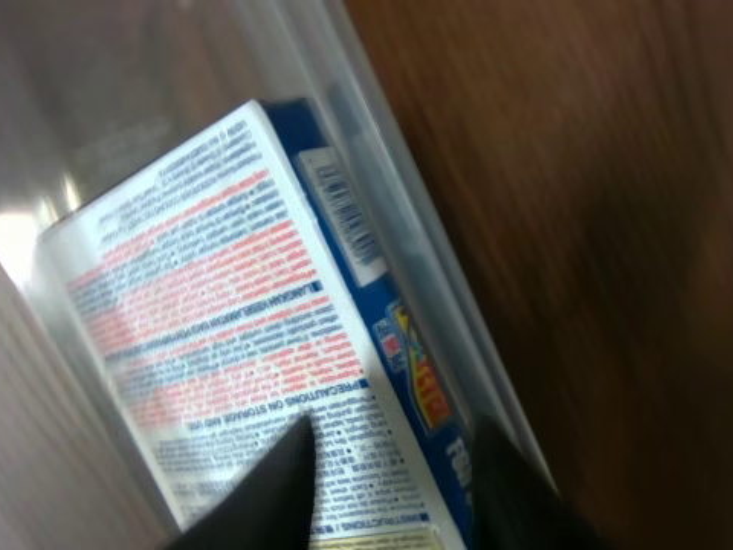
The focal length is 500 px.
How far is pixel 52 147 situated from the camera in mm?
184

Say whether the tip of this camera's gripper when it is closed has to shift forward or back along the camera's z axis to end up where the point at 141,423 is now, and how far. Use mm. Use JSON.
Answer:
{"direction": "forward", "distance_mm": 75}

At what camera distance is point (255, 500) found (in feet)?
0.211

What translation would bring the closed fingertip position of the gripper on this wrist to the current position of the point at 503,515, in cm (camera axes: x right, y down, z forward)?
(1.4, -0.1, -2.8)

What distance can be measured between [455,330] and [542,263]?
4.9 cm

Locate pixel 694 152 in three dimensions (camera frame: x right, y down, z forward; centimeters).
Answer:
(15.4, -5.8, 22.3)

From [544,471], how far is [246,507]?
194mm

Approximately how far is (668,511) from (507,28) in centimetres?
23.8

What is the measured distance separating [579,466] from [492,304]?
8.8 cm

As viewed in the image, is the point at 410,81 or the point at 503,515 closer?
the point at 503,515

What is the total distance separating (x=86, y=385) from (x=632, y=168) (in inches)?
9.63

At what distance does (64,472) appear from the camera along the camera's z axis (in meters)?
0.191

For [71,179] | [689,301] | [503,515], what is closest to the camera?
[503,515]

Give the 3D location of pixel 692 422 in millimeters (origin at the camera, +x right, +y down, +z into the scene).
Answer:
(159, 72, 231)

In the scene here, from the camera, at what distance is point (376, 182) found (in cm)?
20.1

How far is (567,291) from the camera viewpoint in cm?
21.7

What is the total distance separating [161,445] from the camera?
16.7 cm

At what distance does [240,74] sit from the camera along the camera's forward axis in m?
0.192

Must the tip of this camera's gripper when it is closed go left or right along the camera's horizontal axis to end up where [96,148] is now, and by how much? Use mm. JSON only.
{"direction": "left", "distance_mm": 104}

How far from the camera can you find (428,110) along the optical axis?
20.3cm

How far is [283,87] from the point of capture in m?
0.194

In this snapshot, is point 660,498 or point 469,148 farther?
point 660,498

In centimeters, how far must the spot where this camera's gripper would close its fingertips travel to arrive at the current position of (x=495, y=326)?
12.9

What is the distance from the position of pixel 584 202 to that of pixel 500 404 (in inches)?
3.82

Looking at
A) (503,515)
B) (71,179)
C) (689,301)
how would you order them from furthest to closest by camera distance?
(689,301)
(71,179)
(503,515)

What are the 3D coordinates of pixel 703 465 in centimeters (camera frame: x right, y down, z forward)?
(16.6, 9.4, 23.4)
